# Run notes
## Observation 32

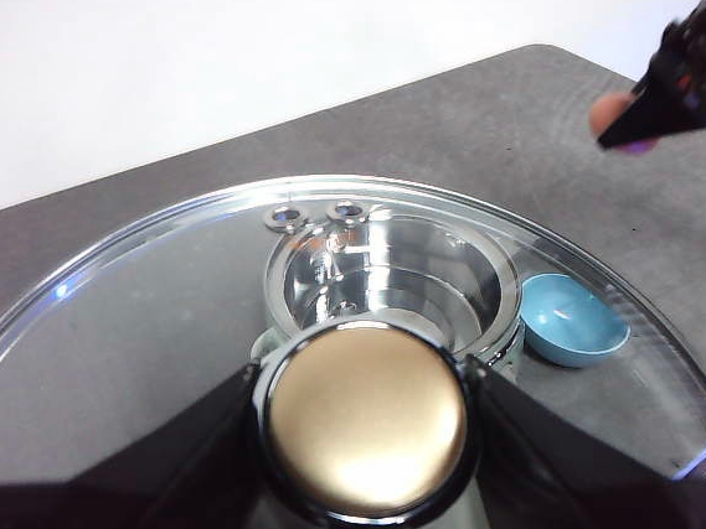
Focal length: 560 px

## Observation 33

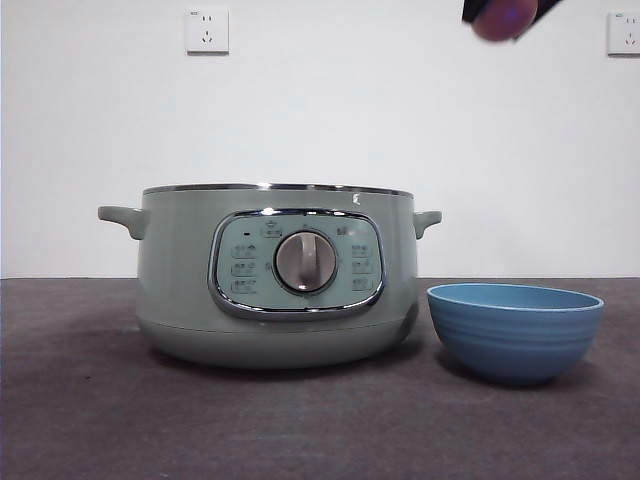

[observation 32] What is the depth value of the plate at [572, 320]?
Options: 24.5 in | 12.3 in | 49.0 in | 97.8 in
24.5 in
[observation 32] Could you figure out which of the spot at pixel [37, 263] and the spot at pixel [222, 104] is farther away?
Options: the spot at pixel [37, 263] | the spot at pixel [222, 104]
the spot at pixel [222, 104]
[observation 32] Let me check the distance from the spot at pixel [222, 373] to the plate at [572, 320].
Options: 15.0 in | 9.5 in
15.0 in
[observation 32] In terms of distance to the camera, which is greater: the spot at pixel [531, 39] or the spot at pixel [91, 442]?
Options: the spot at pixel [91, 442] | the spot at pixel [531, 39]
the spot at pixel [531, 39]
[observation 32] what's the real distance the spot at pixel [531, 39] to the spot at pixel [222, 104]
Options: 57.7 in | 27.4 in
27.4 in
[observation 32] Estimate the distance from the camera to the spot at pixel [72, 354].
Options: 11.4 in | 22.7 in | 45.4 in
22.7 in
